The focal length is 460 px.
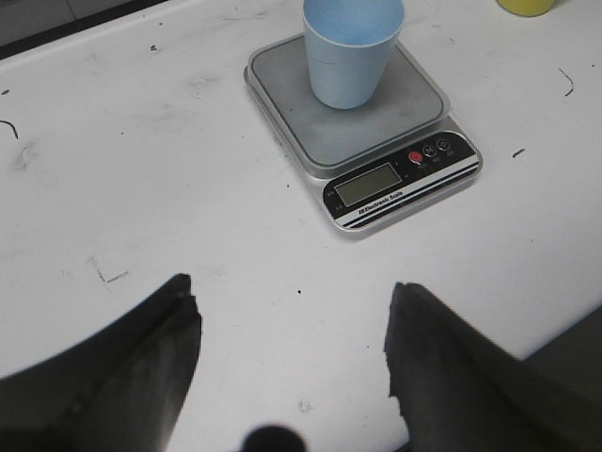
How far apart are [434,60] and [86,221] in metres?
0.367

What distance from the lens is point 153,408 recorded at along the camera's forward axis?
90 millimetres

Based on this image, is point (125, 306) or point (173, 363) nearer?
point (173, 363)

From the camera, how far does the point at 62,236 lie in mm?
380

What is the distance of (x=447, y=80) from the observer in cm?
46.6

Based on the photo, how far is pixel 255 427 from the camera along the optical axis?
0.315m

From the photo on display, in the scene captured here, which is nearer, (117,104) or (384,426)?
(384,426)

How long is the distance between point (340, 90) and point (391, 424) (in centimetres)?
24.9

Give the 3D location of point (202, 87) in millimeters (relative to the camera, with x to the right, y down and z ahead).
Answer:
(-98, -117, 458)

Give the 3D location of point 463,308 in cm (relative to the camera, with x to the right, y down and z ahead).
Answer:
(12.4, 7.9, 35.6)

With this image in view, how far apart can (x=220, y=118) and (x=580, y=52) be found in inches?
14.98

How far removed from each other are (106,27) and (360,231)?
0.352 m

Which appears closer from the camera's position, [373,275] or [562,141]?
[373,275]

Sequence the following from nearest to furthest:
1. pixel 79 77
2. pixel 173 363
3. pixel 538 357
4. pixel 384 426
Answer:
pixel 173 363, pixel 384 426, pixel 538 357, pixel 79 77

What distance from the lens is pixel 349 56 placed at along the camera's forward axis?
32.8 cm

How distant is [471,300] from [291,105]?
0.217 m

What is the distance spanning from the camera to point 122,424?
77 mm

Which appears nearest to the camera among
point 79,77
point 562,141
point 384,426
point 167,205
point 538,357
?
point 384,426

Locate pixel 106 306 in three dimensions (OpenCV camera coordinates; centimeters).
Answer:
(-14.8, 7.7, 35.3)

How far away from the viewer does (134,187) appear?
0.403 m

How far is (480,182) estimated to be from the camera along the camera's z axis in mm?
410

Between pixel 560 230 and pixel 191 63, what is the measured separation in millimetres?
377

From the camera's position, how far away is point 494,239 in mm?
383
